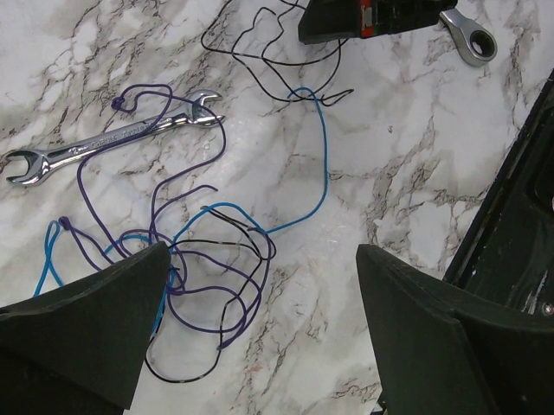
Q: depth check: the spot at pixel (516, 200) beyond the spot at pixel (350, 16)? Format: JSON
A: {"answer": true}
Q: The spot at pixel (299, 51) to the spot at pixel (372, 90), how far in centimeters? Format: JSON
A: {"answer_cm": 7.2}
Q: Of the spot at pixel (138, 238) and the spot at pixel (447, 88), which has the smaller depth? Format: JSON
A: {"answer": "spot at pixel (138, 238)"}
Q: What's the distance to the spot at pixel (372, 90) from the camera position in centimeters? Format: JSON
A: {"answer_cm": 29.4}
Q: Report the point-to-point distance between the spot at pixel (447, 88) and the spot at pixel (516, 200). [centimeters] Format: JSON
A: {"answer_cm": 12.1}
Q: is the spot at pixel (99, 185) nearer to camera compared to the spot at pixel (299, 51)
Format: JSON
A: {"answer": true}
